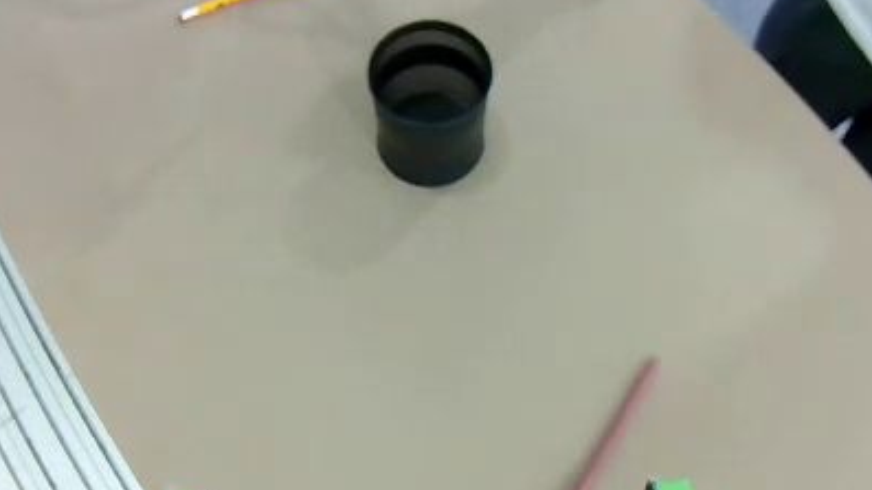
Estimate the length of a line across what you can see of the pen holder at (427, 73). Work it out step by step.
Actual span ≈ 12.1 cm
Edges: (429, 20), (429, 185)
Apparent span = 185 - 20 = 165 px
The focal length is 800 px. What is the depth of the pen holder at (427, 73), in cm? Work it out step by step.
Distance from the camera = focal length * actual span / apparent span = 800 * 12.1 / 165 = 58.7 cm
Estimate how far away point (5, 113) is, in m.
0.624
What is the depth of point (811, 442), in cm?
52.9
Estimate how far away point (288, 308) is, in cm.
56.8
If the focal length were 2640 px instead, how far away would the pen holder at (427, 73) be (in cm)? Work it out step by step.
Distance from the camera = focal length * actual span / apparent span = 2640 * 12.1 / 165 = 193.6 cm
